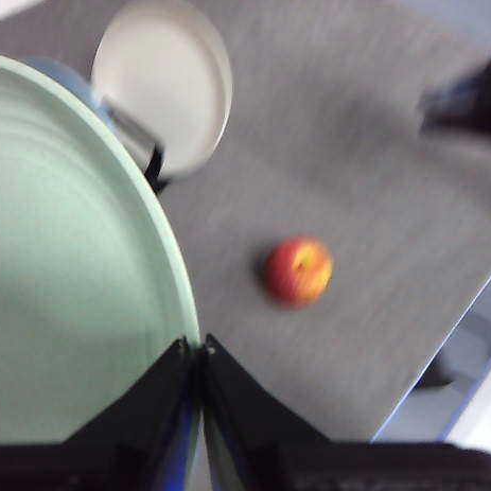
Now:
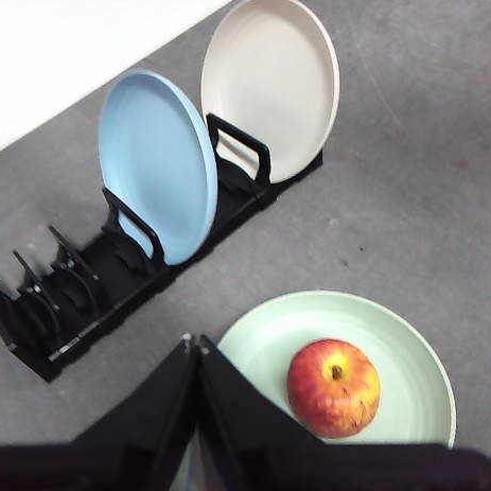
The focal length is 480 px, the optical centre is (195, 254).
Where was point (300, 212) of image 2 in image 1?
[186, 204]
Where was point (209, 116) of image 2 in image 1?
[105, 97]
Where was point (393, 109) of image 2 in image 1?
[266, 114]
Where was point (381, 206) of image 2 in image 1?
[252, 205]
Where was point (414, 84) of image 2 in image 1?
[283, 91]
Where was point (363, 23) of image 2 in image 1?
[243, 19]
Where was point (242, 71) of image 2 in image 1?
[140, 61]
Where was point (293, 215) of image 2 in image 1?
[179, 206]
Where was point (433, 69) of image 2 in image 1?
[299, 79]
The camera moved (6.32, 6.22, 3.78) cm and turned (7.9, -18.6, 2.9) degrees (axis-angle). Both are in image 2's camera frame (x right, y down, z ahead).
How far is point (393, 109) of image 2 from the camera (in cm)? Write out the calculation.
Match in image 1: (266, 114)
Lens distortion: small
Corrected for the turn = (266, 114) rotated by (-7.9, 18.6, -2.9) degrees = (428, 165)
Shift in y = 165 - 109 = 56 px
Pixels from centre = 165 - 254 = -89 px
Depth = (focal length · move down - pixels from centre · move ahead) / shift = (480 · 6.22 - (-89) · 3.78) / 56 = (2985.6 - (-336.42)) / 56 = 3322.02 / 56 = 59.3 cm
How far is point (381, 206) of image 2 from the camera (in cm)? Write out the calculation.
Match in image 1: (252, 205)
Lens distortion: small
Corrected for the turn = (252, 205) rotated by (-7.9, 18.6, -2.9) degrees = (421, 263)
Shift in y = 263 - 206 = 57 px
Pixels from centre = 263 - 254 = 9 px
Depth = (focal length · move down - pixels from centre · move ahead) / shift = (480 · 6.22 - 9 · 3.78) / 57 = (2985.6 - 34.02) / 57 = 2951.58 / 57 = 51.8 cm
